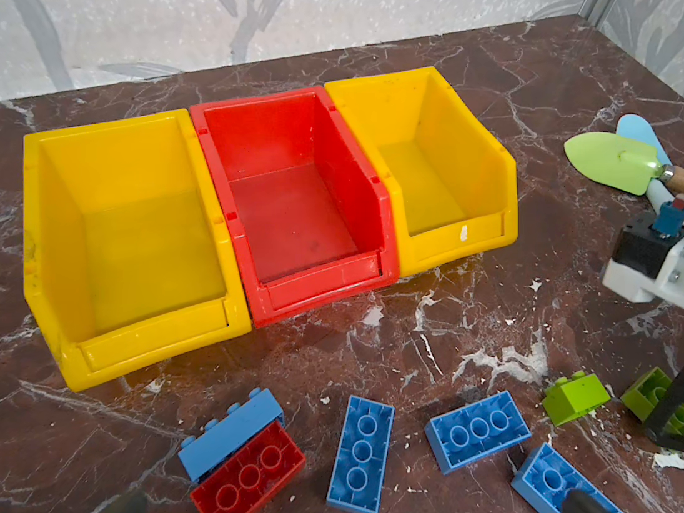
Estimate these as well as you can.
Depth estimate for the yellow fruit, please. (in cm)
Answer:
This image doesn't seem to have a yellow fruit in it.
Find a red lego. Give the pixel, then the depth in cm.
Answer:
<249, 480>, 26.0 cm
